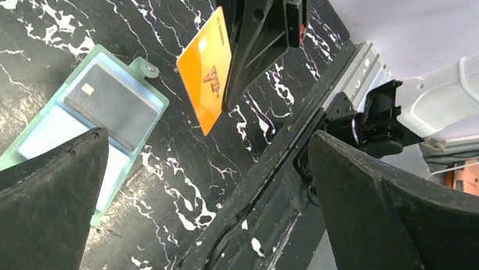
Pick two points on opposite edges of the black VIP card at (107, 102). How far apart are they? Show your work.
Actual span ~ 8.5 cm
Edges: (80, 81), (146, 131)
Span in the image = sqrt((146 - 80)**2 + (131 - 81)**2) = 83 px
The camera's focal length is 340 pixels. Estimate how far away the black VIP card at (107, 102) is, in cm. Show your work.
Depth = focal length * actual span / span in the image = 340 * 8.5 / 83 = 34.8 cm
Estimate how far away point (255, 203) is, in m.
0.44
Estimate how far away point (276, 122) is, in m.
0.50
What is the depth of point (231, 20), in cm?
25.2
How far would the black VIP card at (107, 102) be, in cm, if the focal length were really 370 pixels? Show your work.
Depth = focal length * actual span / span in the image = 370 * 8.5 / 83 = 37.9 cm
